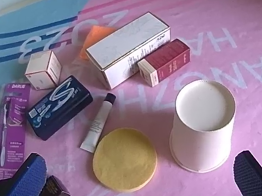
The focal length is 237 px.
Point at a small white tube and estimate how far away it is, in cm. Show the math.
Position in the image: (99, 122)
Opposite edges: (86, 151), (113, 94)
Apparent size = sqrt((113 - 86)^2 + (151 - 94)^2) = 63 px
True size ≈ 8.1 cm
Distance = focal length * true size / apparent size = 237 * 8.1 / 63 = 30.5 cm
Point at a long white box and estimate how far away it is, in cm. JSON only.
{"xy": [128, 49], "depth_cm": 29.9}
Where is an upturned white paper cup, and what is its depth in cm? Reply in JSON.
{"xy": [203, 126], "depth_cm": 18.5}
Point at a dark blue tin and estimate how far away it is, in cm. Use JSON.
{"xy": [60, 106], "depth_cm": 30.3}
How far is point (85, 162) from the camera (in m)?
0.27
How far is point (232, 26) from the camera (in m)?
0.36
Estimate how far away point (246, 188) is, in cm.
9.5
